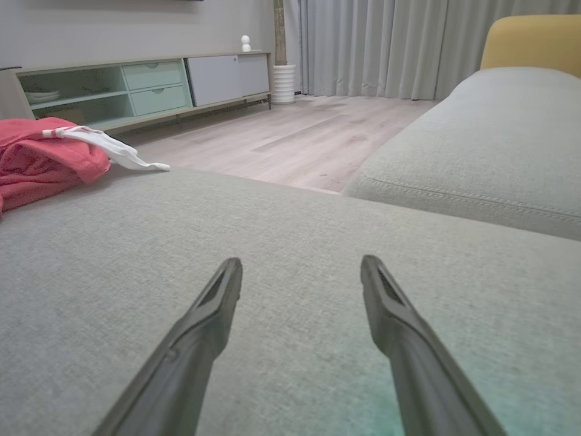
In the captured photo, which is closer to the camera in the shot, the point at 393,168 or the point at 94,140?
the point at 94,140

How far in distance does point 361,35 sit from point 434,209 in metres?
3.575

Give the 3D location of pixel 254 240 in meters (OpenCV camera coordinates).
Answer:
(-0.023, 0.015, 0.195)

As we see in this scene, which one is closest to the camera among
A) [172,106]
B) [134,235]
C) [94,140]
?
[134,235]

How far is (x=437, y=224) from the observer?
0.225m

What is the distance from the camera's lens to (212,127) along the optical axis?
2.388 meters

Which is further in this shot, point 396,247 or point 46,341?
point 396,247

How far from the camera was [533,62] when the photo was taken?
194.5cm

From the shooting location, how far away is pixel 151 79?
1.968m

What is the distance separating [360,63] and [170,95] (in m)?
2.251

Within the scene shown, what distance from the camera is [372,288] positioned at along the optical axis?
9.1 centimetres

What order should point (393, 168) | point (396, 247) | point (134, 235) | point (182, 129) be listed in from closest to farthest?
point (396, 247) → point (134, 235) → point (393, 168) → point (182, 129)

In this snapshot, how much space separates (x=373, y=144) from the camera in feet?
5.805

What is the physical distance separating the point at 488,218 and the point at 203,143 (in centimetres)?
189.0

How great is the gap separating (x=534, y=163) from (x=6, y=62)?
2365mm

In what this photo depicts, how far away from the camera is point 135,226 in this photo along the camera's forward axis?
222 millimetres

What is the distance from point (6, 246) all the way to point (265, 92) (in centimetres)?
294.3

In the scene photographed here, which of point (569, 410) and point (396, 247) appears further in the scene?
point (396, 247)

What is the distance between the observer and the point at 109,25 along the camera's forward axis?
2.006m

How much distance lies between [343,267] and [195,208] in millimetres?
143

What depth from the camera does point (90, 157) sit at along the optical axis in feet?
0.982

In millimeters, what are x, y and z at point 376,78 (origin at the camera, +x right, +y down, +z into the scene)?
(956, -1540, 3395)

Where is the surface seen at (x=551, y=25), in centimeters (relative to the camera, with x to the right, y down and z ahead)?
(164.2, -121.8, 184.7)
